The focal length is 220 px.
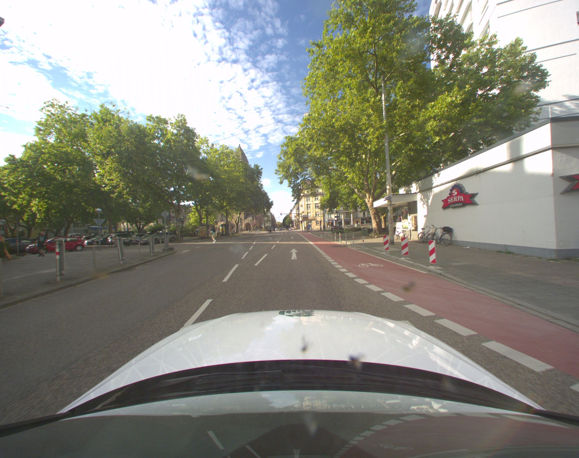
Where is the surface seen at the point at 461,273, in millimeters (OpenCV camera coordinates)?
(4878, 1320, 6307)

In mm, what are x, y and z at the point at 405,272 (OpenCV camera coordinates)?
(3473, 1383, 6711)

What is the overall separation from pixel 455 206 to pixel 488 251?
124 inches

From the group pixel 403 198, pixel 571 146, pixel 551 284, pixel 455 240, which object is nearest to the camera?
pixel 551 284

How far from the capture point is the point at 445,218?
41.7 feet

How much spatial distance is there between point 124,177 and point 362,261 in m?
26.3

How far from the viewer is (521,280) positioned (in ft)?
17.6

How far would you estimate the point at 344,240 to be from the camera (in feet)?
69.0

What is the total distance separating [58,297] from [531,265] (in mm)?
12948

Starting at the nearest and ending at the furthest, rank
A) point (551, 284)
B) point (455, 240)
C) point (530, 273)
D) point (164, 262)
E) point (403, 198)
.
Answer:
1. point (551, 284)
2. point (530, 273)
3. point (164, 262)
4. point (455, 240)
5. point (403, 198)

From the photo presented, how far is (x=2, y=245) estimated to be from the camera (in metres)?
12.0

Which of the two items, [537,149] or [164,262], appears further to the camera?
[164,262]

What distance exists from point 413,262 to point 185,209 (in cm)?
4393

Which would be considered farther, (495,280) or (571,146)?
(571,146)

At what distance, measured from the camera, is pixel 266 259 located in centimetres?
988

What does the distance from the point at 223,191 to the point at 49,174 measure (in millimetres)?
24404

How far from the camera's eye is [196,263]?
9665 mm

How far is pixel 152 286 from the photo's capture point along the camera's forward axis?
586 centimetres

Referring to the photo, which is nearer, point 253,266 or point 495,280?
point 495,280

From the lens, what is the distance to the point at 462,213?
11.2 meters

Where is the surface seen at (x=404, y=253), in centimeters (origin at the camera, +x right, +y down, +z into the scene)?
(474, 111, 927)

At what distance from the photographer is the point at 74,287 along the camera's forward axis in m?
6.09

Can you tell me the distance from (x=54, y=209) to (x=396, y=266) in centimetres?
5445
